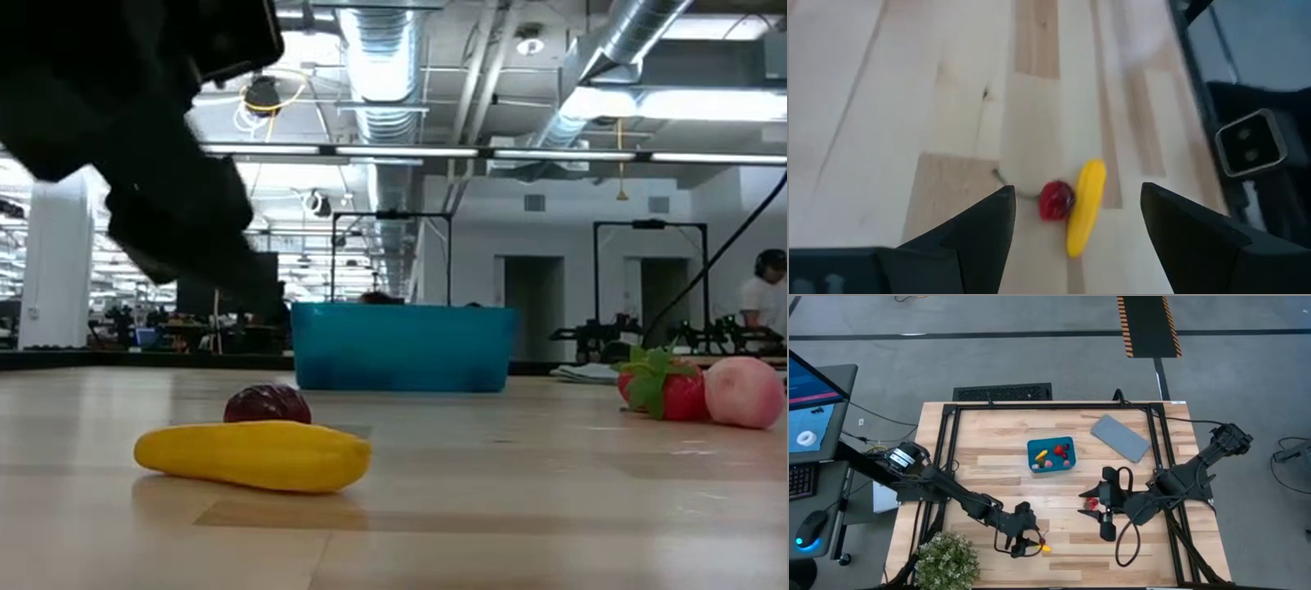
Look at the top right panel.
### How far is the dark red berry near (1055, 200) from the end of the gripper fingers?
4.5 centimetres

